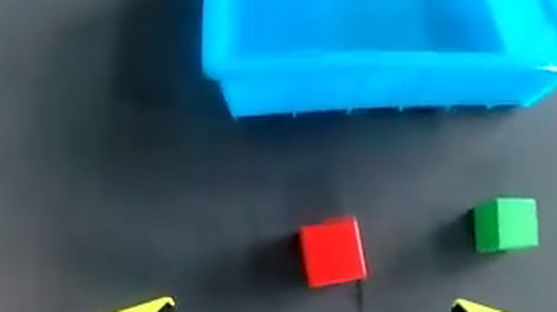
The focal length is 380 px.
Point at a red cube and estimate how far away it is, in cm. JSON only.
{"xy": [333, 250], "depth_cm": 18.6}
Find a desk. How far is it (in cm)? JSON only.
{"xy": [27, 160], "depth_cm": 21.0}
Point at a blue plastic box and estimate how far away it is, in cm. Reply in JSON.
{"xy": [383, 94], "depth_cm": 21.7}
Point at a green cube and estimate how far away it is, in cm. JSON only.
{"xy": [503, 225], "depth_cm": 19.8}
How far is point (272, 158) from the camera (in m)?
0.226
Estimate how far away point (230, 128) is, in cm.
23.0
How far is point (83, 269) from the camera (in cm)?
19.6
